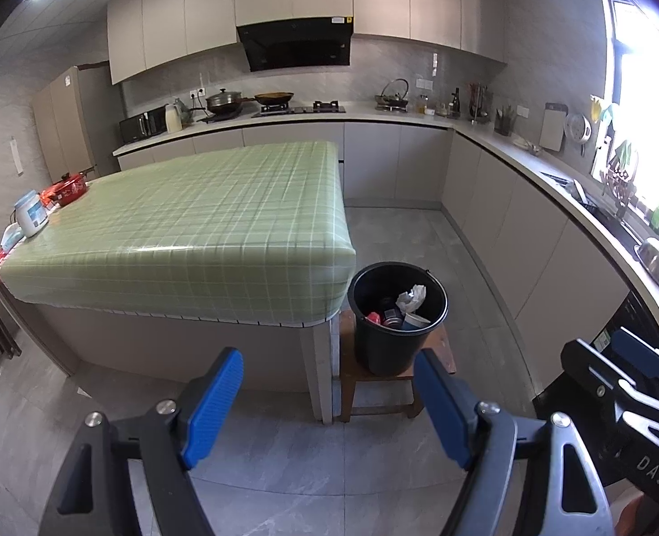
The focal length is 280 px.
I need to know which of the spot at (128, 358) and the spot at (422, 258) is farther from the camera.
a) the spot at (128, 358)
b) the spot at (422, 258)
b
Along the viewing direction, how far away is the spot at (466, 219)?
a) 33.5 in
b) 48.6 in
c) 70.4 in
c
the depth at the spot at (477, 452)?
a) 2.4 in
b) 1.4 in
a
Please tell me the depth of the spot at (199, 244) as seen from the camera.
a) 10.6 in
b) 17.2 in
b
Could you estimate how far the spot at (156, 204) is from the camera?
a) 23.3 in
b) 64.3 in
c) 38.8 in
a
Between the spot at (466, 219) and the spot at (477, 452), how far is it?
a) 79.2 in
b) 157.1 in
a
